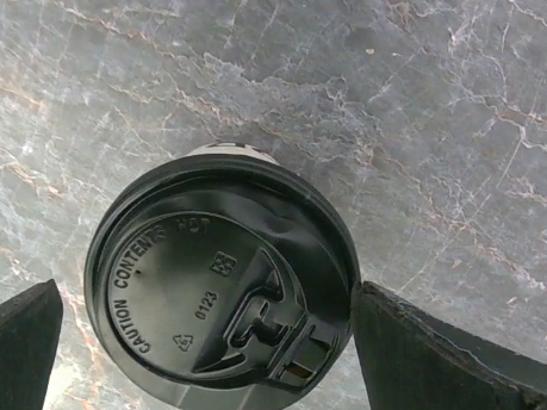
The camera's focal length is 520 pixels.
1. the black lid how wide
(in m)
0.082
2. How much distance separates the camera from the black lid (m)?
0.150
